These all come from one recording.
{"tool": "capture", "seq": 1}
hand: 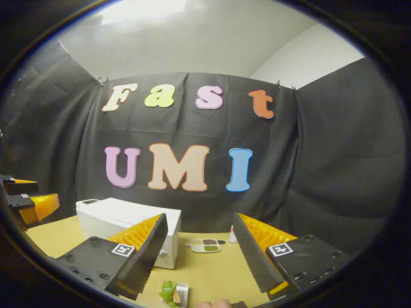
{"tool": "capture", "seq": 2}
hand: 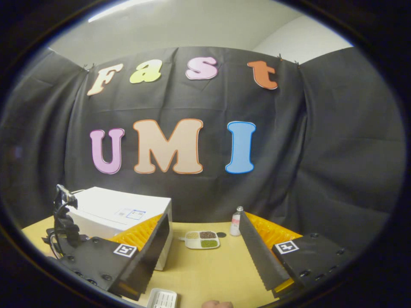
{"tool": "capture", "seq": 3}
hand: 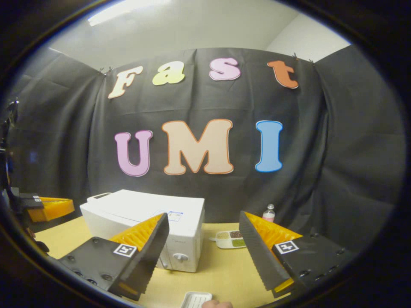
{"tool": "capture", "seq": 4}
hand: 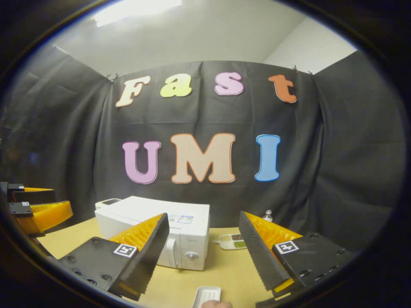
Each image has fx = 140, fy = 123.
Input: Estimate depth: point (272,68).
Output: Around 29.0in.
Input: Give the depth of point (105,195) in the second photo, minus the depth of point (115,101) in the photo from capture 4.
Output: -14.2in.
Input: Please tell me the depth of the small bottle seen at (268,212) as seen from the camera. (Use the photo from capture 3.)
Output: Around 20.8in.
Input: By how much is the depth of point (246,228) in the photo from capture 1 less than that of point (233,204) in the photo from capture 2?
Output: 23.4in.
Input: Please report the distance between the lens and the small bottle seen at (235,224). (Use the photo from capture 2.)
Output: Around 21.6in.
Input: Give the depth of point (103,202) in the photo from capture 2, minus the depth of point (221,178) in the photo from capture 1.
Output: -16.9in.
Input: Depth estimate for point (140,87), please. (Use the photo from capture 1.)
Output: Around 32.5in.
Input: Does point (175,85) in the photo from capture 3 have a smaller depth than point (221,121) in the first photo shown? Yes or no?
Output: Yes.
